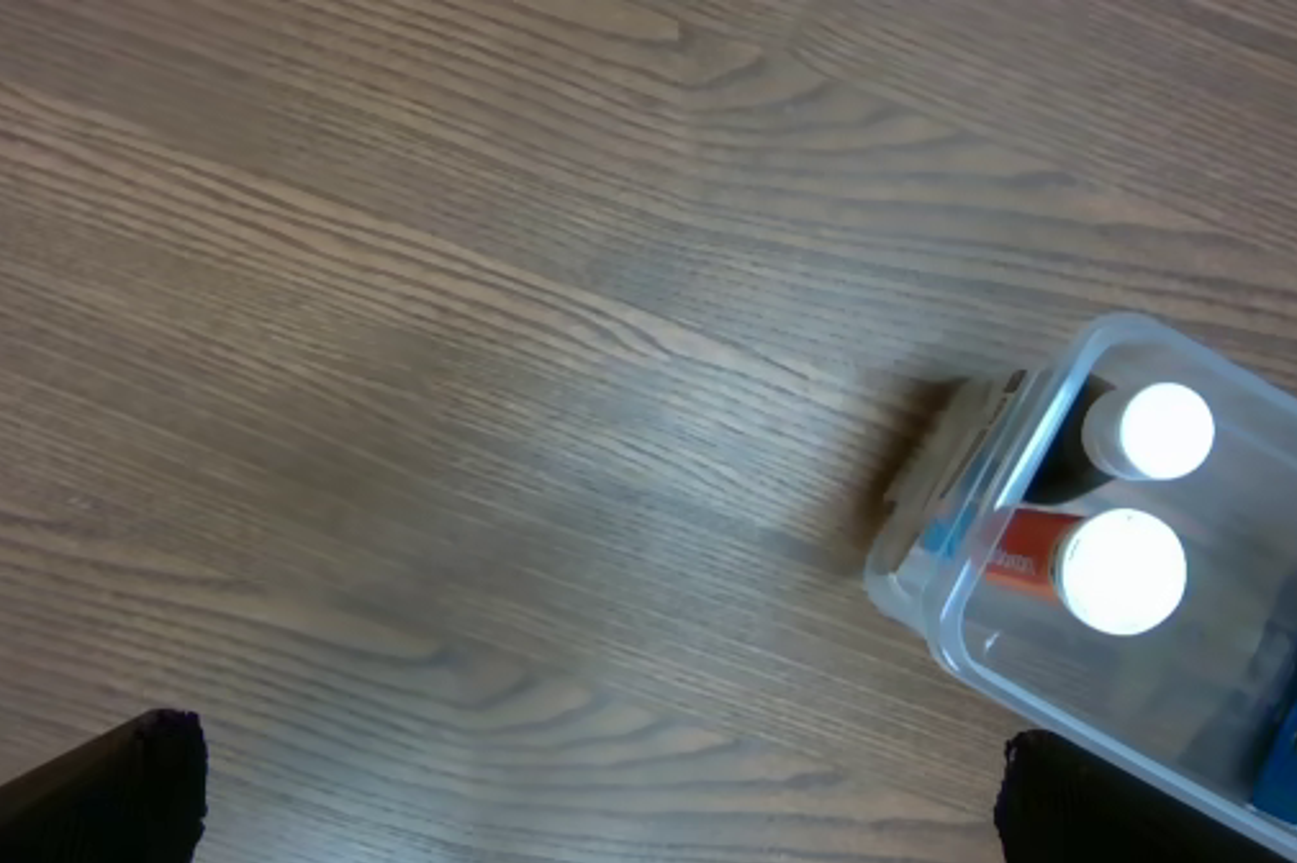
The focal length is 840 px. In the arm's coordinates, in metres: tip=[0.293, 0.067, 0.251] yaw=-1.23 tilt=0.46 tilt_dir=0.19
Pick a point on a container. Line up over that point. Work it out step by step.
Container: at (1290, 514)
Spot straight below the gripper: (552, 542)
Gap right in the picture: about 0.335 m
Gap up in the picture: about 0.013 m
Picture right, in the arm's axes = (cos(yaw), sin(yaw)) = (cos(-1.23), sin(-1.23)) = (0.334, -0.942)
Picture up, in the arm's axes = (-sin(yaw), cos(yaw)) = (0.942, 0.334)
Move = gap right * picture right + gap up * picture up = 0.335 * (0.334, -0.942) + 0.013 * (0.942, 0.334) = (0.124, -0.311) m
Target = tip + move = (0.293, 0.067) + (0.124, -0.311) = (0.417, -0.244) m
Length of the move = sqrt(0.124^2 + (-0.311)^2) = 0.335 m
Lined up to begin with (within 0.02 m)? 0.335 >= 0.02, so no
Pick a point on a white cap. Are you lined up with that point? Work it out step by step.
White cap: at (1118, 568)
Spot straight below the gripper: (552, 542)
Gap right in the picture: about 0.150 m
Gap up in the picture: about 0.006 m (as if seen from straight overhead; perspective puts the point's pixel below the landing spot)
Picture right, in the arm's axes = (cos(yaw), sin(yaw)) = (cos(-1.23), sin(-1.23)) = (0.334, -0.942)
Picture up, in the arm's axes = (-sin(yaw), cos(yaw)) = (0.942, 0.334)
Move = gap right * picture right + gap up * picture up = 0.150 * (0.334, -0.942) + 0.006 * (0.942, 0.334) = (0.056, -0.139) m
Target = tip + move = (0.293, 0.067) + (0.056, -0.139) = (0.349, -0.072) m
Length of the move = sqrt(0.056^2 + (-0.139)^2) = 0.150 m
Lined up (within 0.02 m)? 0.150 >= 0.02, so no
